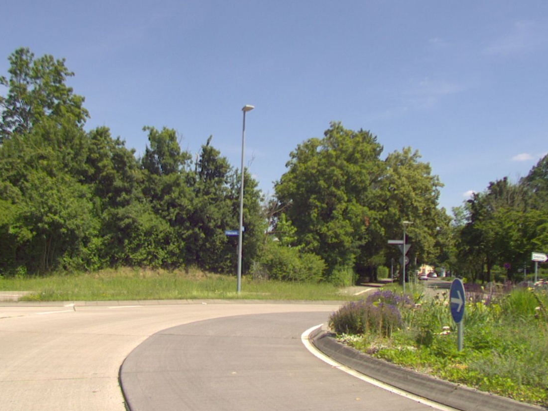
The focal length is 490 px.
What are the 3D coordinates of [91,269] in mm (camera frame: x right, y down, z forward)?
(-10950, 3712, 28387)

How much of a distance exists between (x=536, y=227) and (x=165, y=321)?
162 feet

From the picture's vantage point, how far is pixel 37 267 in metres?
27.7

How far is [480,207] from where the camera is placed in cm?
6269

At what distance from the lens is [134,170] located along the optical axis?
102 feet

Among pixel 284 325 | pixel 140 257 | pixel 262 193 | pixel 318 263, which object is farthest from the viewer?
pixel 318 263

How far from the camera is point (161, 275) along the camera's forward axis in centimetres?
3016

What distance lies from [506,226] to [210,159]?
33785mm

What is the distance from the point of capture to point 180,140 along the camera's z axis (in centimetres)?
3399

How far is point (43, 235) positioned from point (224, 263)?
11874 mm

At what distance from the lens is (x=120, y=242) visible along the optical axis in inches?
1209

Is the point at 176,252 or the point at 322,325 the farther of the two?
the point at 176,252

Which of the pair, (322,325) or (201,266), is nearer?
(322,325)

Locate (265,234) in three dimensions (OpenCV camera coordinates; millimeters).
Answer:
(-686, 2024, 35475)

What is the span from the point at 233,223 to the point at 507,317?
24.4 metres

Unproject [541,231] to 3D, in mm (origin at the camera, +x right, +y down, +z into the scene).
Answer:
(26271, 2651, 53562)

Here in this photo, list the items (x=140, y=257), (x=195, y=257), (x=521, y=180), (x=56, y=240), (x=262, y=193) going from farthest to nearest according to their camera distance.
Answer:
(x=521, y=180)
(x=262, y=193)
(x=195, y=257)
(x=140, y=257)
(x=56, y=240)

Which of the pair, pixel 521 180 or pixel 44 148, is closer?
pixel 44 148

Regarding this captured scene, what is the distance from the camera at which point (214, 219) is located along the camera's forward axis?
31910 mm

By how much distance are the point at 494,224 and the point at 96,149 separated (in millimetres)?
42741

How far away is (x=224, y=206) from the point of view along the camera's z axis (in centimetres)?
3298

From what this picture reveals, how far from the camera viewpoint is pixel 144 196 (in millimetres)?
32958

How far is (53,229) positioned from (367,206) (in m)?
32.7
